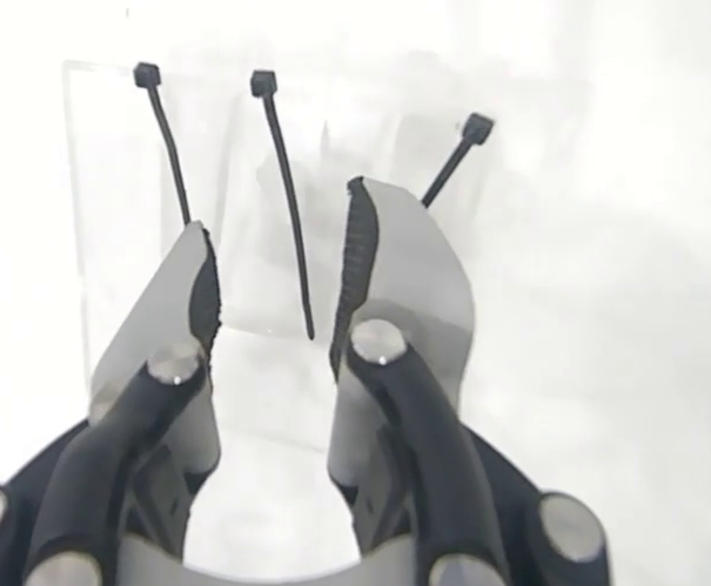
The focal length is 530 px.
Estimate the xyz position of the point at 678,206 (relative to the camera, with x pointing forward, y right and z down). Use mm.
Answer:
(135, 80, -23)

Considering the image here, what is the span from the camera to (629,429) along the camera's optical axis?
171mm

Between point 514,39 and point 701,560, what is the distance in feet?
0.585

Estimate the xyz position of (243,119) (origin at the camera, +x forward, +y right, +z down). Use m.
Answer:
(0.143, -0.032, -0.050)

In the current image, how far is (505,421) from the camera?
17.8cm

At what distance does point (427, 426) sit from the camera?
0.078 meters

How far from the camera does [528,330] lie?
0.528 feet

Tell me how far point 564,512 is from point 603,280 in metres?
0.089

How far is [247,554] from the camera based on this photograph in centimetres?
23.7

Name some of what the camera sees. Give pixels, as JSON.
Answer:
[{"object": "clear sheet", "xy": [86, 199]}, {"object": "outer ties", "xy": [167, 136]}]

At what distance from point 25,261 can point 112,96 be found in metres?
0.079

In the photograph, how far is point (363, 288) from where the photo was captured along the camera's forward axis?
10.1 centimetres

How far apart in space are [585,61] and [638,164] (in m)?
0.029

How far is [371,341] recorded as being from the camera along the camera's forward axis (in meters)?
0.089

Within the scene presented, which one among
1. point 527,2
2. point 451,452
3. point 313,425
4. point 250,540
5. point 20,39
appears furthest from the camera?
point 250,540

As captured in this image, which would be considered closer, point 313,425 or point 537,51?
point 537,51

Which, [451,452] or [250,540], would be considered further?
[250,540]

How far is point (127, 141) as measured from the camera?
153 mm
